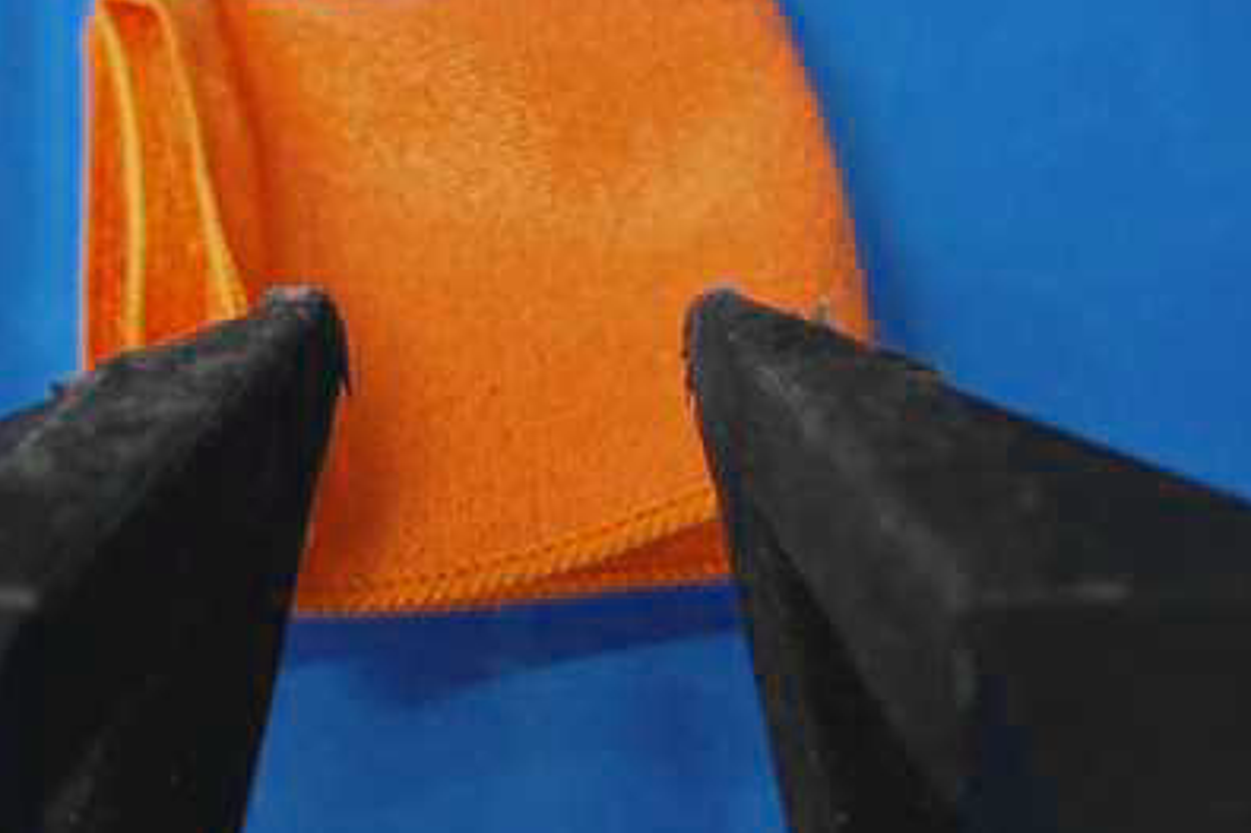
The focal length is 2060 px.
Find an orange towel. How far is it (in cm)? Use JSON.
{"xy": [527, 140], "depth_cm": 39.2}
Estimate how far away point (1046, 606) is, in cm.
8.5
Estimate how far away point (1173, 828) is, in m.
0.076
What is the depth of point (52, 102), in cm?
42.6
